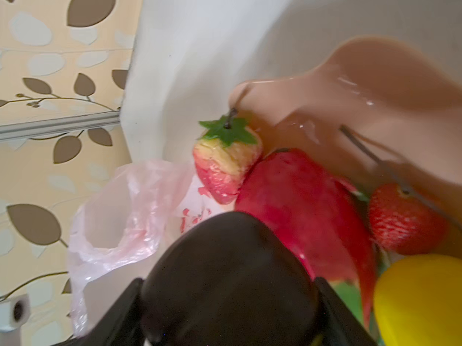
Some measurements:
### Were the photo printed and hung upside down on a wall, which of the large strawberry seen at (x=227, y=151) or the rounded dark brown fruit seen at (x=229, y=299) would be seen nearer the ceiling?
[A] the rounded dark brown fruit
[B] the large strawberry
A

### Rejecting the object shown lower in the frame, which of the rounded dark brown fruit seen at (x=229, y=299) or the large strawberry seen at (x=227, y=151) would be chosen?
[A] the rounded dark brown fruit
[B] the large strawberry
B

### Is the sign of range_to(the large strawberry seen at (x=227, y=151)) minus range_to(the rounded dark brown fruit seen at (x=229, y=299)) negative or positive?
[A] negative
[B] positive
B

